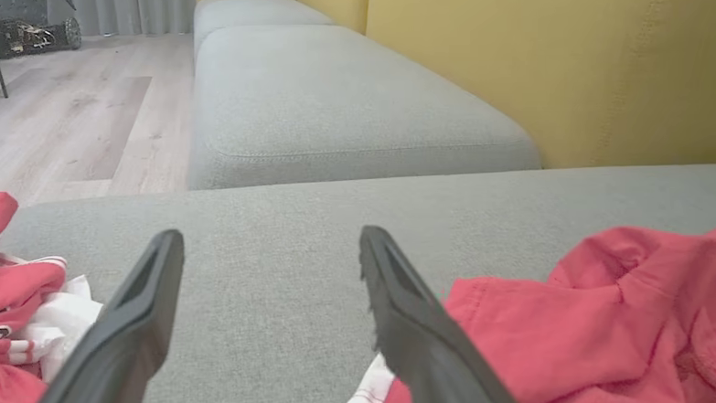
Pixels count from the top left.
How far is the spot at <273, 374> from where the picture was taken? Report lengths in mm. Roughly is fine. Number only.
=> 257
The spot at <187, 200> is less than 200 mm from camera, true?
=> no
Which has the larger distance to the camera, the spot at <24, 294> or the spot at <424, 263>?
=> spot at <424, 263>
